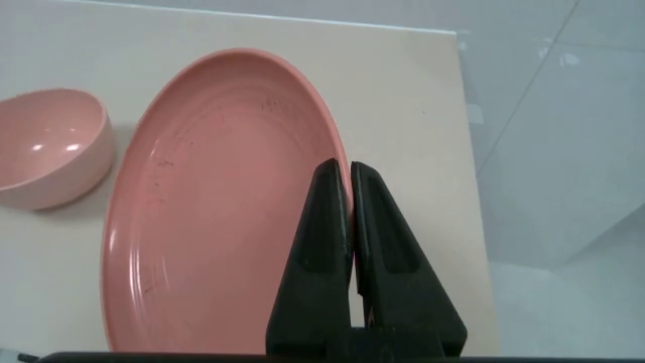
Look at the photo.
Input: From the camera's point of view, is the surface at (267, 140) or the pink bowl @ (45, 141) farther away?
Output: pink bowl @ (45, 141)
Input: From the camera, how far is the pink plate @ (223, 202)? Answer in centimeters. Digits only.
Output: 16.4
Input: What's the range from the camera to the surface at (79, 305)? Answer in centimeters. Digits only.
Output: 28.7
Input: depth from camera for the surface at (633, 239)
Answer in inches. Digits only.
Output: 46.4
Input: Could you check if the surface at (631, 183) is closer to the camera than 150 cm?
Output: Yes
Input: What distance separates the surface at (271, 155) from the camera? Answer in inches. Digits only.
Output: 5.9
